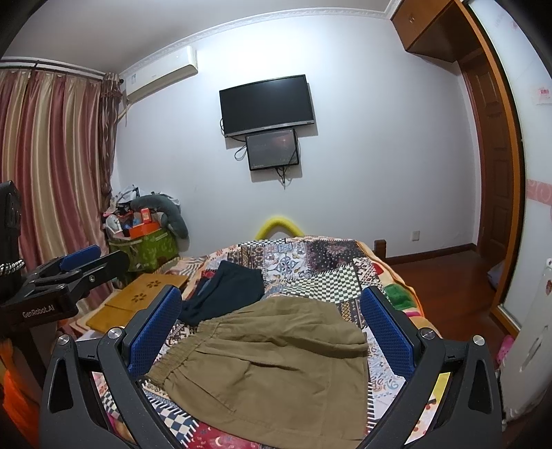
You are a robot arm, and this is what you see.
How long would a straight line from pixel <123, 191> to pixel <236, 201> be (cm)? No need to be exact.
Best guess: 123 cm.
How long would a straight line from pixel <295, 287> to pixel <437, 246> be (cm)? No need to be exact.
Best guess: 185 cm.
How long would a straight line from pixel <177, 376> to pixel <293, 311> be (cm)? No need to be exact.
Best guess: 34 cm.
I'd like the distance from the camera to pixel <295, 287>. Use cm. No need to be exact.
It's about 72 cm away.
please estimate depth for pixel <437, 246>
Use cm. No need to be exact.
Approximately 165 cm.
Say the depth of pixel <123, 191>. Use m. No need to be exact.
Close to 1.80 m.
